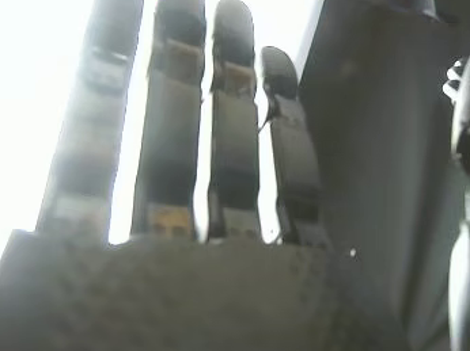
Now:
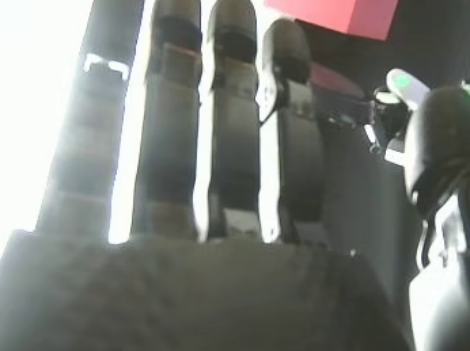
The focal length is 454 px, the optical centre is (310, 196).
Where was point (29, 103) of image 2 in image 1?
[60, 39]
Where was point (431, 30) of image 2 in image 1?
out of view
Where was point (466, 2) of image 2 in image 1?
out of view
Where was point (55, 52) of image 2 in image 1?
out of view
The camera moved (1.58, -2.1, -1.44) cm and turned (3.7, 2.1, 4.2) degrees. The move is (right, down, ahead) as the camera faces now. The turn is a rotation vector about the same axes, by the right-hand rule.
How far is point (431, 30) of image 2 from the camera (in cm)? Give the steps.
Same point in image 1: out of view, so can't triangulate
Depth by eye ≈ 120.0 cm
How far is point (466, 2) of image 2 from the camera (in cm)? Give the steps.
Same point in image 1: out of view, so can't triangulate
Depth by eye ≈ 114.6 cm
